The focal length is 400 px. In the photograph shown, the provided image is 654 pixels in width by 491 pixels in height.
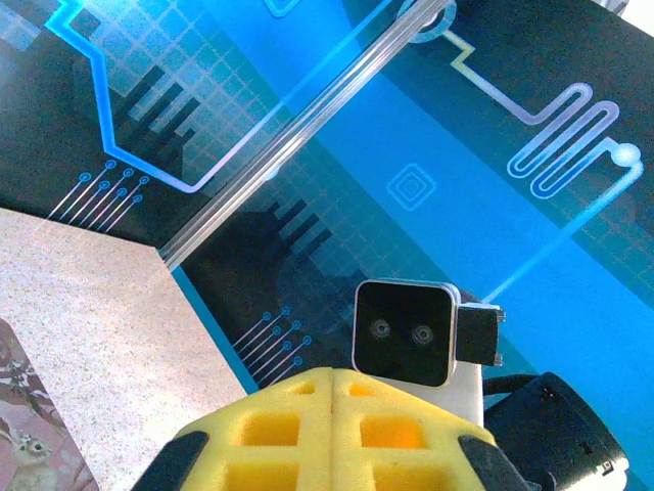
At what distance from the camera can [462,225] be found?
722mm

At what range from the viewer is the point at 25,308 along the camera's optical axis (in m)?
0.47

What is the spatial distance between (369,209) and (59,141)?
0.53 m

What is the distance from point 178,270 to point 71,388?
0.47 metres

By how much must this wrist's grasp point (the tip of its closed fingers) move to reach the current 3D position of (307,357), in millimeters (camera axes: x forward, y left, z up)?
(674, 40, -183)

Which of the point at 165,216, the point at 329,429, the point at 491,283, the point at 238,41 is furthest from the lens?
the point at 165,216

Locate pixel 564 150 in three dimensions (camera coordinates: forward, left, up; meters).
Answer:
(0.685, -0.413, 0.163)

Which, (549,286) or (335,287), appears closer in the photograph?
(549,286)

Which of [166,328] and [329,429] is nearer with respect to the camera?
[329,429]

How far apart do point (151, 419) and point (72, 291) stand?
0.21 m

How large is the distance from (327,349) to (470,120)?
0.51 metres

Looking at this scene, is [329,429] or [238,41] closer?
[329,429]

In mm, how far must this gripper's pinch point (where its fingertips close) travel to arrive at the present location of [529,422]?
166

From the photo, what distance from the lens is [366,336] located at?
172 millimetres

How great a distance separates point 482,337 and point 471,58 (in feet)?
2.50

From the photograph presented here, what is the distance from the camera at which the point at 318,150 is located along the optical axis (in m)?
0.85

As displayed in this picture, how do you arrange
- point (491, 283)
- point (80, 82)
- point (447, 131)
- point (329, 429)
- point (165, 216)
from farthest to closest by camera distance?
point (165, 216), point (447, 131), point (491, 283), point (80, 82), point (329, 429)

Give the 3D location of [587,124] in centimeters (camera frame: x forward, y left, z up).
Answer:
(68.0, -45.0, 20.8)

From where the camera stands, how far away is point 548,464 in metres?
0.19

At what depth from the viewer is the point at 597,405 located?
0.60m

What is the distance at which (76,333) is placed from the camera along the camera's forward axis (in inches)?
19.69

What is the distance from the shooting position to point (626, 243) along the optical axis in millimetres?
630

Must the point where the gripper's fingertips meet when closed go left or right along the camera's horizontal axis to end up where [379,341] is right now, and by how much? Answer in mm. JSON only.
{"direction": "right", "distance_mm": 21}

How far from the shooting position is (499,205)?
0.71m

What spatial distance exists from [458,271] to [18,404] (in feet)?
2.06

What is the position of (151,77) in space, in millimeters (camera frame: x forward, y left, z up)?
(585, 260, 249)

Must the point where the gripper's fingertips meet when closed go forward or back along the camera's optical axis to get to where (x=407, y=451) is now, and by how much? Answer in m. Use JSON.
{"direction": "back", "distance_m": 0.035}
